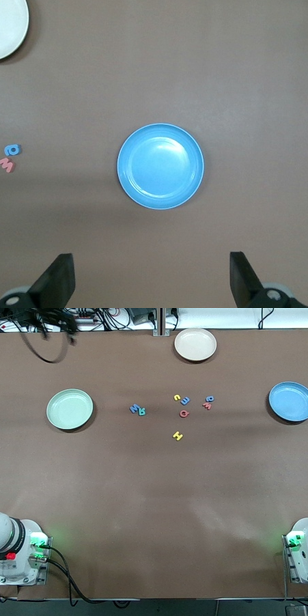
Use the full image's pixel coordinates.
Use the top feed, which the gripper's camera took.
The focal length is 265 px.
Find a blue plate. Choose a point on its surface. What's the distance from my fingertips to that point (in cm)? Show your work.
Where the fingertips would meet: at (152, 256), depth ≈ 16.4 cm
Blue plate: at (160, 165), depth ≈ 62.0 cm
Ahead = object depth - fingertip depth = 62.0 - 16.4 = 45.6 cm
Right of the fingertips ≈ -1.1 cm
Down from the fingertips ≈ -4.7 cm
Straight-line distance = sqrt(ahead^2 + right^2 + down^2) = sqrt(45.6^2 + (-1.1)^2 + (-4.7)^2) = 45.9 cm
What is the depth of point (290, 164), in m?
0.63
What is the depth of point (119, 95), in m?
0.61
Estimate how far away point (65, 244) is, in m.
0.63
